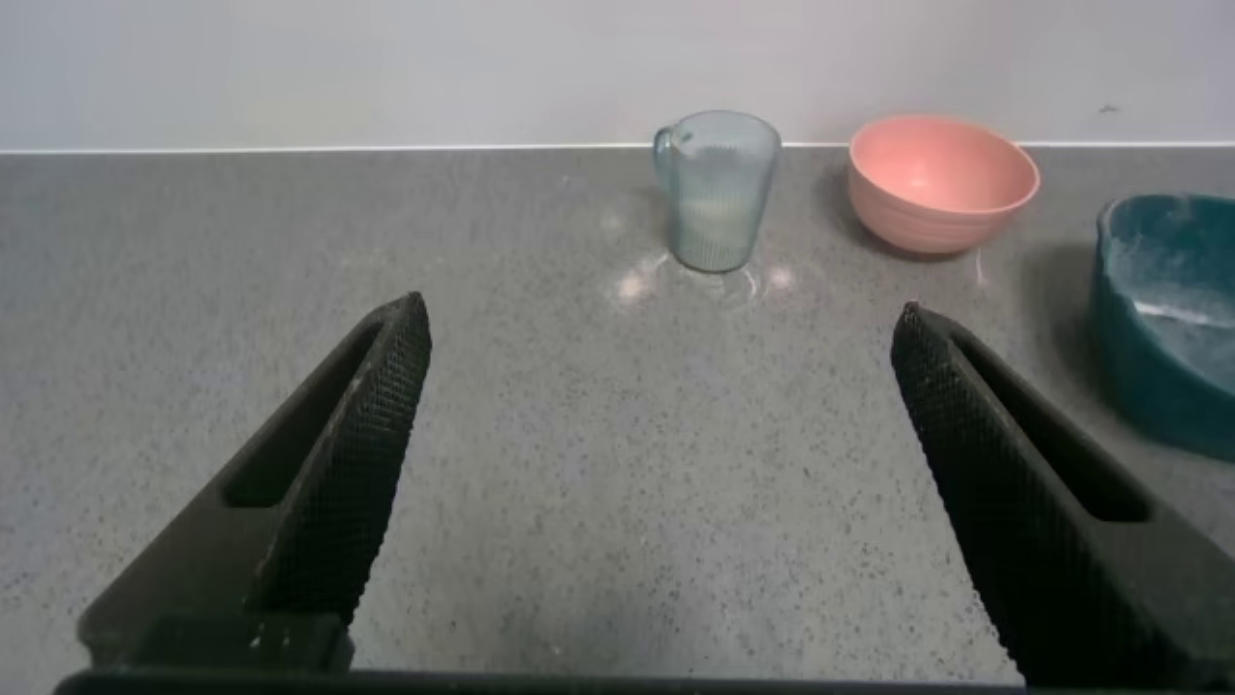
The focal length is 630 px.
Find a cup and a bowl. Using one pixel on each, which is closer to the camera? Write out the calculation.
Cup: at (716, 190), depth ≈ 46.2 cm
Bowl: at (942, 182), depth ≈ 55.6 cm
Compare the depths: 46.2 < 55.6
Closer to the camera: cup
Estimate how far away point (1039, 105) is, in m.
0.623
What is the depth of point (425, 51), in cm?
61.3
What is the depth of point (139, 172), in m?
0.663
